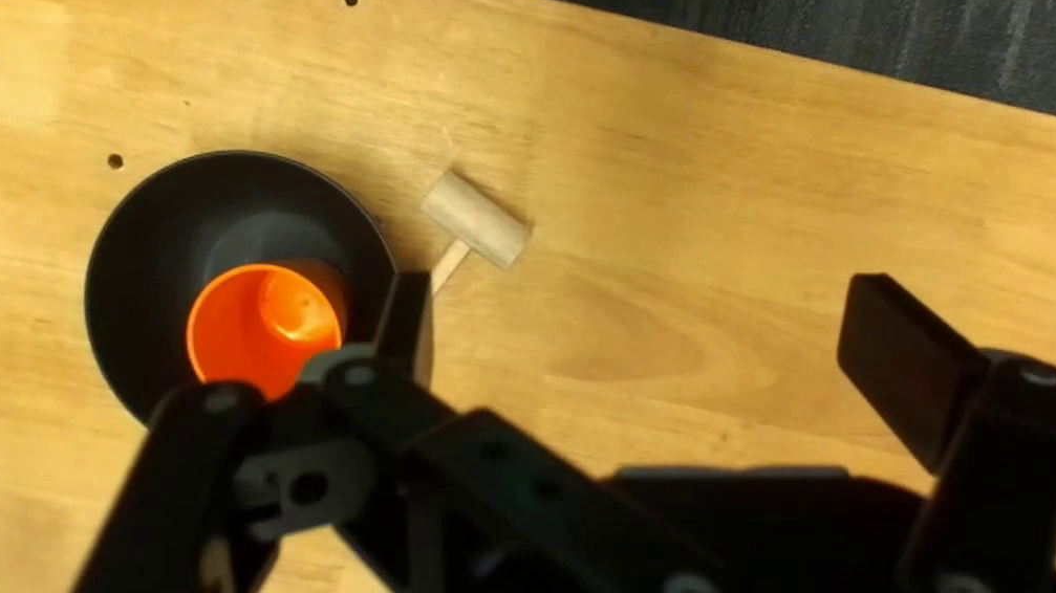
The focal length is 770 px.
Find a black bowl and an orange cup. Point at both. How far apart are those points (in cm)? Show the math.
Black bowl: pixel (232, 209), depth ≈ 46.5 cm
Orange cup: pixel (270, 311), depth ≈ 45.9 cm
Difference across the image ≈ 6.6 cm
Depth difference = 46.5 − 45.9 = 0.6 cm
Total distance = √(difference across the image² + depth difference²) = √(6.6² + 0.6²) = 6.6 cm
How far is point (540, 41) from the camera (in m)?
0.455
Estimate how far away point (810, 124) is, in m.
0.457
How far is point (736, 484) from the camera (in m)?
0.095
